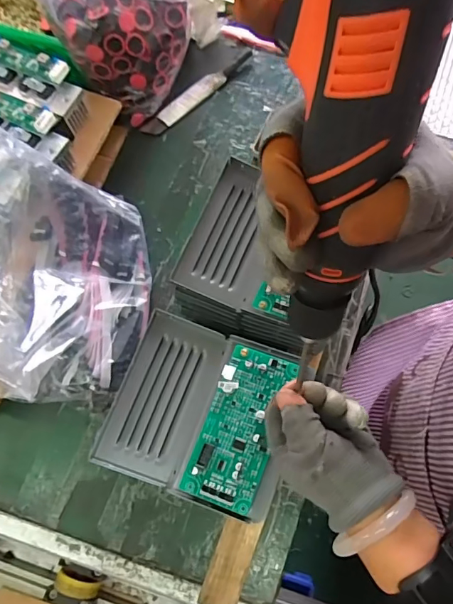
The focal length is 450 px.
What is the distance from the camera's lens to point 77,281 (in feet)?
1.533

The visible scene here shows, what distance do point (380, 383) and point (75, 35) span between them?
0.546 meters

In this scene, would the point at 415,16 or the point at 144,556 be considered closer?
the point at 415,16

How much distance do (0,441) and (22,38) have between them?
19.58 inches

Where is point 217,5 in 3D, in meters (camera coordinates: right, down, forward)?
(-0.004, -0.386, 0.655)

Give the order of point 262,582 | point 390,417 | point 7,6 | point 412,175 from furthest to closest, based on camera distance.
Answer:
point 7,6
point 390,417
point 262,582
point 412,175

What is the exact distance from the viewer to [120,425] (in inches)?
16.79

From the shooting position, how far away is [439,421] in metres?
0.361

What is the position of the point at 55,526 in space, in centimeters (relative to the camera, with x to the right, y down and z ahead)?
(-17.7, 24.0, 47.5)

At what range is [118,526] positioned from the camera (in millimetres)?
467

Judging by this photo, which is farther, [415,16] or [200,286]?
[200,286]

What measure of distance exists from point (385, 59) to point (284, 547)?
0.439m

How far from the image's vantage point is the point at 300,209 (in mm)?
180

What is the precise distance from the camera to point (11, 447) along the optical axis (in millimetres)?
515

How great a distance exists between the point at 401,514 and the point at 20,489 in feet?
1.334

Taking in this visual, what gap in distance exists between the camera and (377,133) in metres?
0.154

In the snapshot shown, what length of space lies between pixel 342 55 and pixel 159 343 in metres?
0.340

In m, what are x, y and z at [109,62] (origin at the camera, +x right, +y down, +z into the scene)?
(-0.129, -0.270, 0.582)

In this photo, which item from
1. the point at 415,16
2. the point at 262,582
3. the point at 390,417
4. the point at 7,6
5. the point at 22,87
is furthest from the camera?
the point at 7,6

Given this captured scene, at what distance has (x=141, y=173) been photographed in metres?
0.624

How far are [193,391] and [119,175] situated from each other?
0.326 meters

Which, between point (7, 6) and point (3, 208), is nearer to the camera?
point (3, 208)

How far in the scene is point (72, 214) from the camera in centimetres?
49.0
